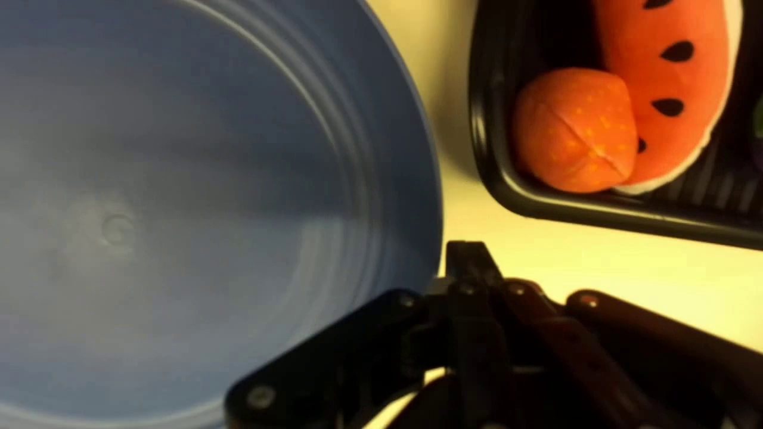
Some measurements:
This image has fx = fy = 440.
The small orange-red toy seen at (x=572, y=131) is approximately forty-eight millimetres in width.
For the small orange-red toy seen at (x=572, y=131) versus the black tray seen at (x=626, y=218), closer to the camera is the small orange-red toy.
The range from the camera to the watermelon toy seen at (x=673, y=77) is one hundred seventy-one millimetres.
